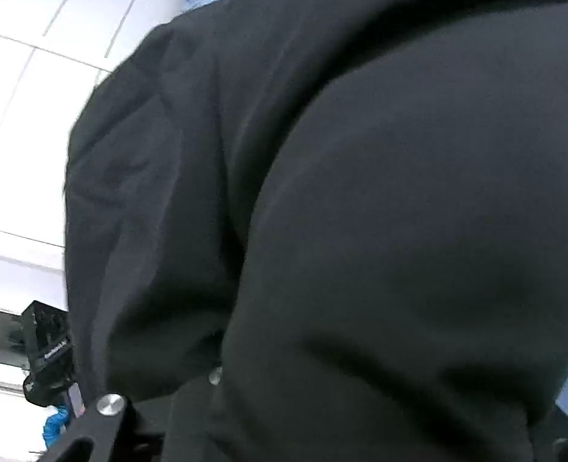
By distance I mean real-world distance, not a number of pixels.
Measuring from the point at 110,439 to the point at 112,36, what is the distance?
1.551 metres

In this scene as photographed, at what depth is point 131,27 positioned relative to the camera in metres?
1.283

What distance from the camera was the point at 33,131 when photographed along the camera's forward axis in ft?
3.192

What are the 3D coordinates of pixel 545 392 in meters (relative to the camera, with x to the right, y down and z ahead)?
(0.047, 0.031, 0.052)

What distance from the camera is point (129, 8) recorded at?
1286mm

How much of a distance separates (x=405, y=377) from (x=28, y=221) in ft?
3.857

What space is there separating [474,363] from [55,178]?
123.0 cm

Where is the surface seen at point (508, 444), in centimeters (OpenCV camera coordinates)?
(3.7, 3.8, 4.8)

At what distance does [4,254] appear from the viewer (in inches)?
33.61

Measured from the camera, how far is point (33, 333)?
0.979 feet

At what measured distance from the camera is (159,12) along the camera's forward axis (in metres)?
1.383

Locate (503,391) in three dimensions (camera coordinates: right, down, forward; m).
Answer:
(0.037, 0.028, 0.051)

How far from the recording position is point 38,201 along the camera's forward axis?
3.142 feet

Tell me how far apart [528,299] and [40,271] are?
1.154m

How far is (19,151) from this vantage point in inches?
36.71

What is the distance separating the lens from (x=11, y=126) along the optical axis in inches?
36.28
